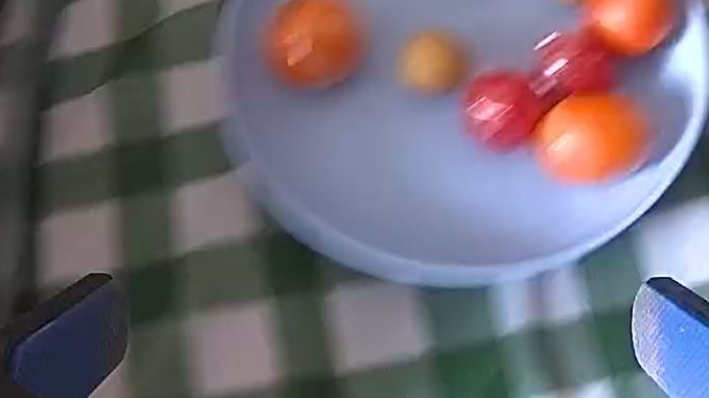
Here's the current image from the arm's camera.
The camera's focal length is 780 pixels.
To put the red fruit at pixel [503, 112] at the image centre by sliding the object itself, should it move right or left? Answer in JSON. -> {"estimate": "left"}
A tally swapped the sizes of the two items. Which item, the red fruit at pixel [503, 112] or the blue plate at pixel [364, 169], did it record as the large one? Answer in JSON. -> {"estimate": "the red fruit"}
